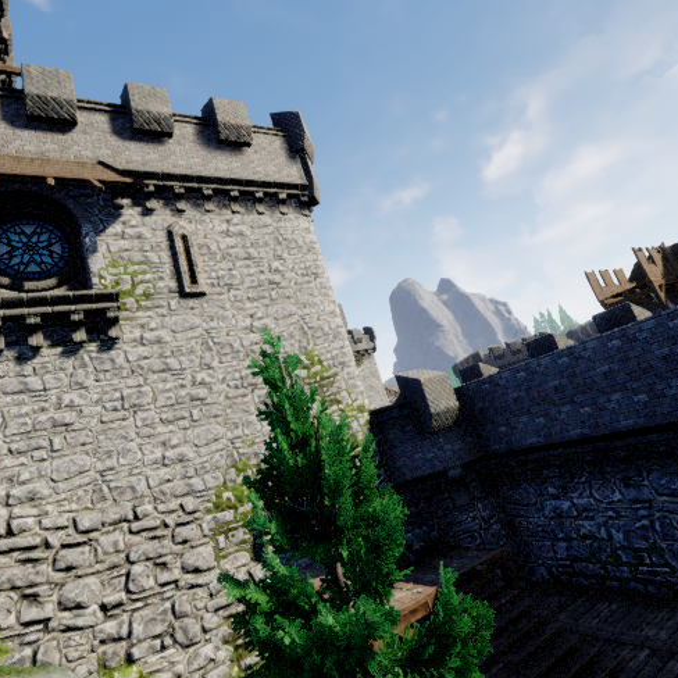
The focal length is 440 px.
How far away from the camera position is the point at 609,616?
40.8 feet

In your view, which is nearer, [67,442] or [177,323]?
[67,442]

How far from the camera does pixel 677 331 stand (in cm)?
1108

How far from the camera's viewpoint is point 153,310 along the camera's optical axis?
43.8 feet

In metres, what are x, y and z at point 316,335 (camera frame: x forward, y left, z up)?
(16.05, 0.87, 0.16)

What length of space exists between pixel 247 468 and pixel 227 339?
4.07 m

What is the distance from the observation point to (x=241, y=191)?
16244 mm

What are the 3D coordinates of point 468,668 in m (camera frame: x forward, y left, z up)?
(5.51, -1.53, -3.91)

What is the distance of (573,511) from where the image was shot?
14.4 meters

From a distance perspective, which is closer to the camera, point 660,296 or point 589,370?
point 589,370

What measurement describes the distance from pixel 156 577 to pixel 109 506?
2.08 m

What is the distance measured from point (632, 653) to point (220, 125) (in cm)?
1942

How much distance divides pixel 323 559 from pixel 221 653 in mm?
7602

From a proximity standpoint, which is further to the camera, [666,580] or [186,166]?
[186,166]

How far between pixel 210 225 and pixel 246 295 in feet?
9.33

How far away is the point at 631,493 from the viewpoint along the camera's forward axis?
12.9m

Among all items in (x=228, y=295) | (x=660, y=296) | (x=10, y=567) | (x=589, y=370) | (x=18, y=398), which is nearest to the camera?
(x=10, y=567)

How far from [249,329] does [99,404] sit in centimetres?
502

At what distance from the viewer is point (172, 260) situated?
14212 millimetres

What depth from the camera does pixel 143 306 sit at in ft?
43.4

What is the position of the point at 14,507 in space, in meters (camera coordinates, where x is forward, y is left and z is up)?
(10.11, 7.51, -3.88)

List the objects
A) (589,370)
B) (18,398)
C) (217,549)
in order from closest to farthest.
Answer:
(18,398)
(217,549)
(589,370)

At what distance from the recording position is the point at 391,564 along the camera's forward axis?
5237 millimetres
